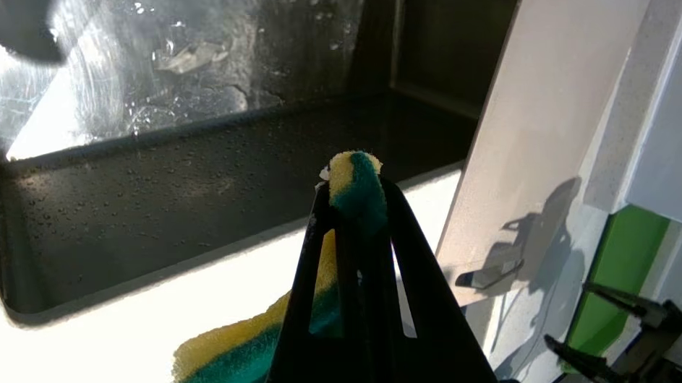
Question: How far into the scene is the spot at pixel (x=230, y=255), counting from the camera? Answer in centimetres. Number only.
Answer: 31.8

Question: What's the distance from my viewpoint to the spot at pixel (x=175, y=11)? Answer in centimetres. Number only.
Answer: 45.4

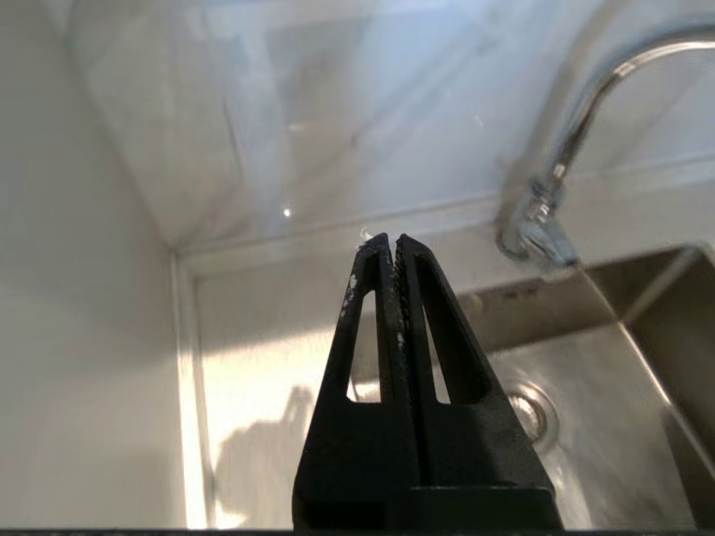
Question: How far into the scene is the spot at pixel (x=465, y=175), counting from the camera? Answer in centimetres. Number only.
Answer: 58.7

Question: What's the distance from my viewpoint to the spot at pixel (x=126, y=135)? Answer in centimetres. Number only.
Answer: 42.8

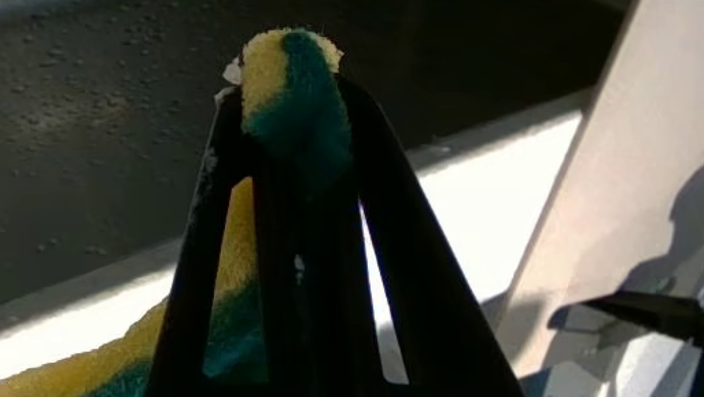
Question: How far into the scene is the spot at pixel (x=172, y=193), counting from the camera? Answer in centimetres. Number only.
Answer: 35.0

Question: What's the distance from my viewpoint to the spot at pixel (x=489, y=195)? Answer in centimetres. Number only.
Answer: 42.6

